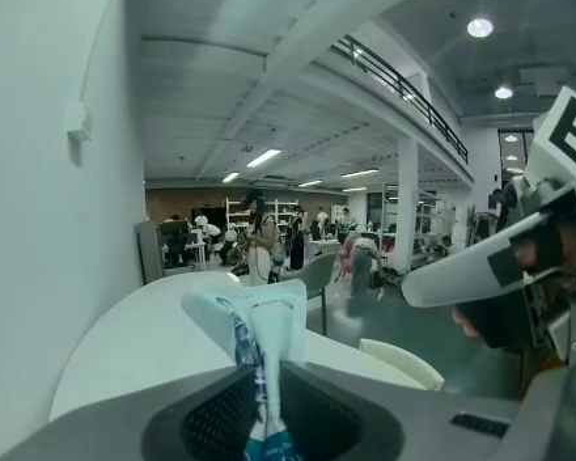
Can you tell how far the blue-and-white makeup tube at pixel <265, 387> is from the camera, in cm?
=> The blue-and-white makeup tube at pixel <265, 387> sits about 8.8 cm away.
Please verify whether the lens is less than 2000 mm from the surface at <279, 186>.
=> no
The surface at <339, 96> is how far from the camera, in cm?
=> The depth is 205.1 cm.
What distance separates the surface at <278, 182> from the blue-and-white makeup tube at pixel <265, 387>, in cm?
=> About 530.5 cm apart.
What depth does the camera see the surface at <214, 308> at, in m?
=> 0.113 m or so.
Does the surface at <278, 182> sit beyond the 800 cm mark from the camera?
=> no
